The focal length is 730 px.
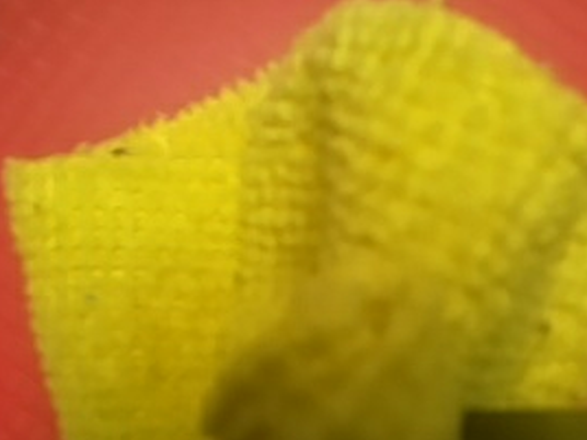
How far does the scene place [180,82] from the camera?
0.205m

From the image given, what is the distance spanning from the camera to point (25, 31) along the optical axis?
207 mm

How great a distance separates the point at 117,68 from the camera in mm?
206

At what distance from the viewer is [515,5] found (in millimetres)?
205

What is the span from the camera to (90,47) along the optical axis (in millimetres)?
206

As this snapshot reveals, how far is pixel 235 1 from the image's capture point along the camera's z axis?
206 mm

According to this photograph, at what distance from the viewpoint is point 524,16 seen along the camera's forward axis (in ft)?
0.672
